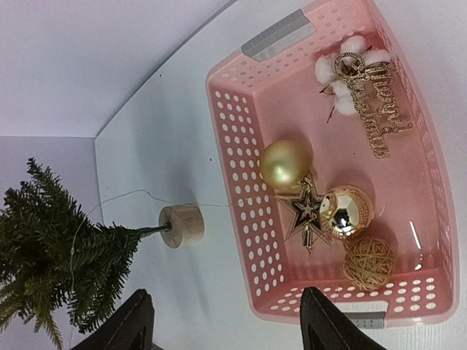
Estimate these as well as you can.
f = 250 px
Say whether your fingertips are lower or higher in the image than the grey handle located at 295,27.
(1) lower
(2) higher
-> (1)
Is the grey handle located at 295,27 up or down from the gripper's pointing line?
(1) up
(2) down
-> (1)
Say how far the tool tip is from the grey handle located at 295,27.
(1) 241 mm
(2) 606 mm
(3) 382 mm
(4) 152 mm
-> (1)
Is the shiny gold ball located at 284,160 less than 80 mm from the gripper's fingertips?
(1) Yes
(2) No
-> (2)
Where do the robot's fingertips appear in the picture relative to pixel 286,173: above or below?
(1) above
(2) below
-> (2)
